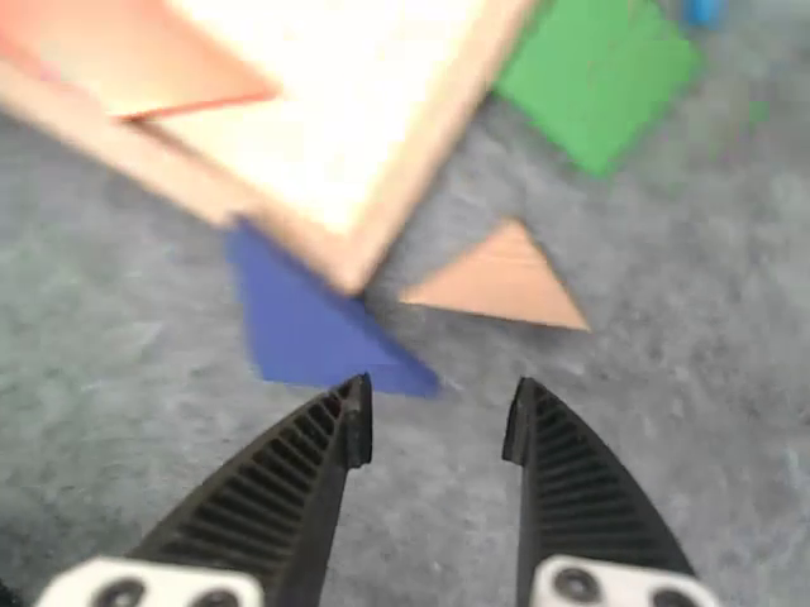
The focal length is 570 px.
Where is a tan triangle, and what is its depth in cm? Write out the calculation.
Position in the image: (500, 283)
Edge pixels: (494, 316), (509, 220)
Size in pixels = sqrt((509 - 494)**2 + (316 - 220)**2) = 97 px
Physical size ~ 2.4 cm
Depth = focal length * physical size / size in pixels = 570 * 2.4 / 97 = 14.1 cm
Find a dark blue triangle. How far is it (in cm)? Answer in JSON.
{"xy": [304, 335], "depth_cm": 14.2}
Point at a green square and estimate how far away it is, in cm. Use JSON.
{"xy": [595, 70], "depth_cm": 12.9}
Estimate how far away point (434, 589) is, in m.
0.182
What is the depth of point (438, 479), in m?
0.171
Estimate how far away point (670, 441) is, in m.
0.169
